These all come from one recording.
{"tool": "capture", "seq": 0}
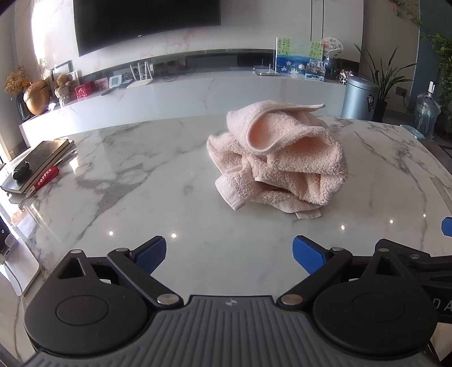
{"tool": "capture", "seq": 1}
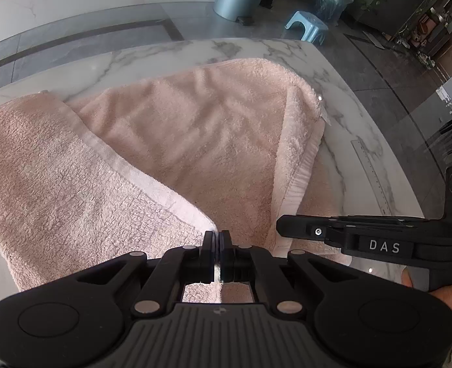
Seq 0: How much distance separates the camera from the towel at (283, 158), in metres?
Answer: 0.213 metres
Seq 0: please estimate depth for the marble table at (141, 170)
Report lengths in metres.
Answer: 0.332 metres
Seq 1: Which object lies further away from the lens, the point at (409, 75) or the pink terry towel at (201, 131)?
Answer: the point at (409, 75)
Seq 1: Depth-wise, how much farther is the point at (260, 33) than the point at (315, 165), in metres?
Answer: 0.816 metres
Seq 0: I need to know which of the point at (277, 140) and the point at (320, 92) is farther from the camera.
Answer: the point at (320, 92)
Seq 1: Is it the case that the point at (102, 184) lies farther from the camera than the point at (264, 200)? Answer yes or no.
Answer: no
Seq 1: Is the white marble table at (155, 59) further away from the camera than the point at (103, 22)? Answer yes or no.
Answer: no
